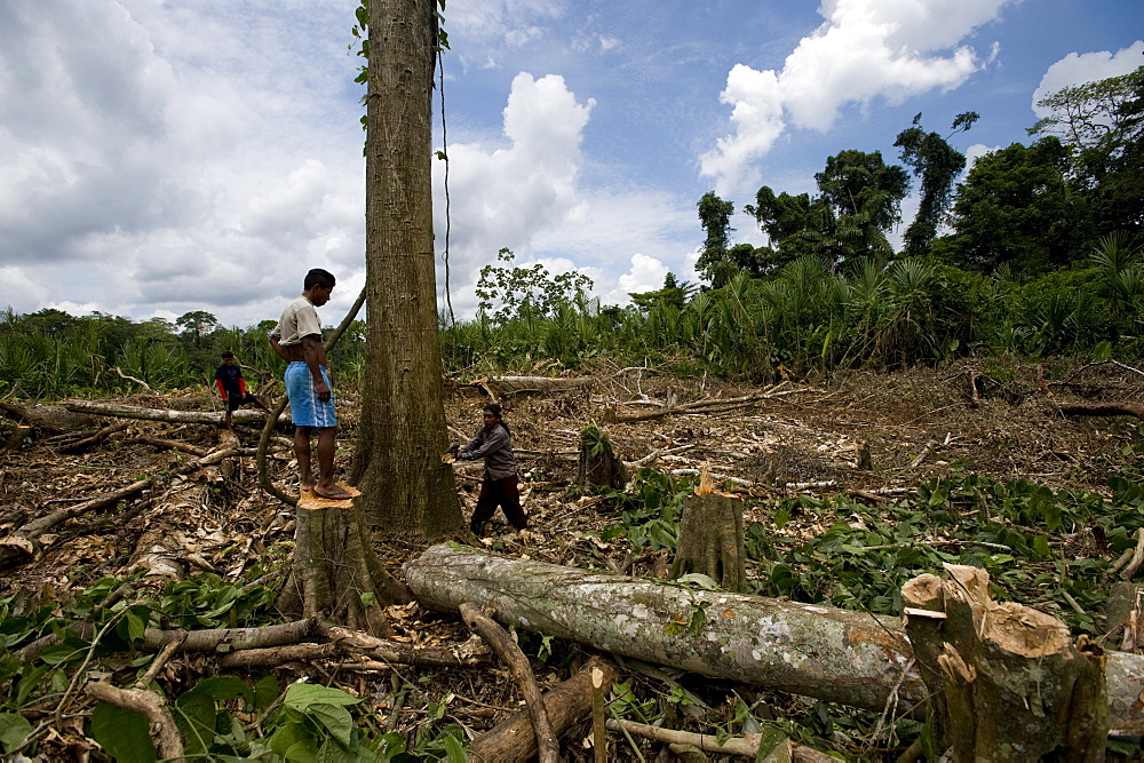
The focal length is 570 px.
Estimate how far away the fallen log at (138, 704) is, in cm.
177.1
